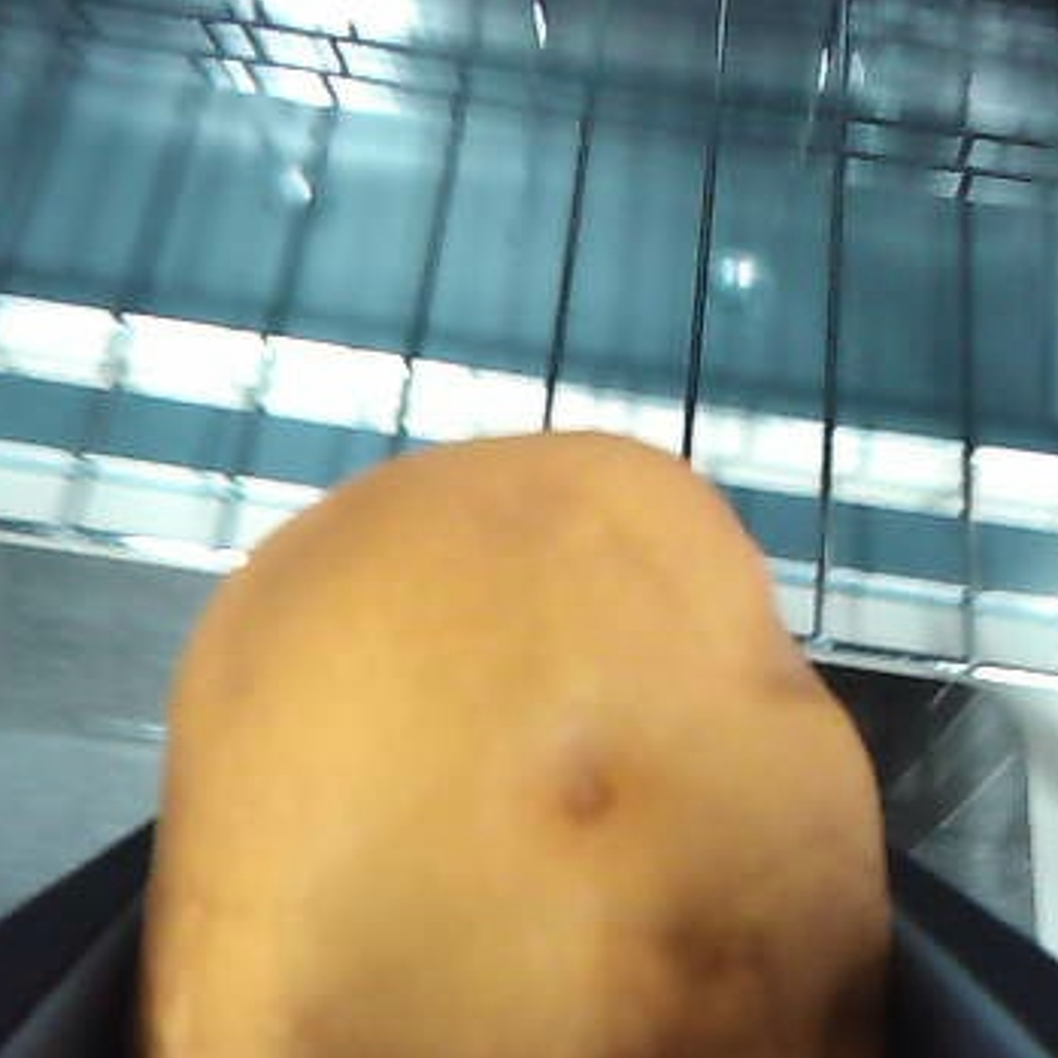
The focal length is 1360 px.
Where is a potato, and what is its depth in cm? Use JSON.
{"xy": [522, 886], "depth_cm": 8.1}
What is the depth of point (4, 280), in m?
0.272
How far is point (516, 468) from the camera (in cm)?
9.9
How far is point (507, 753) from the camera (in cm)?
8.4
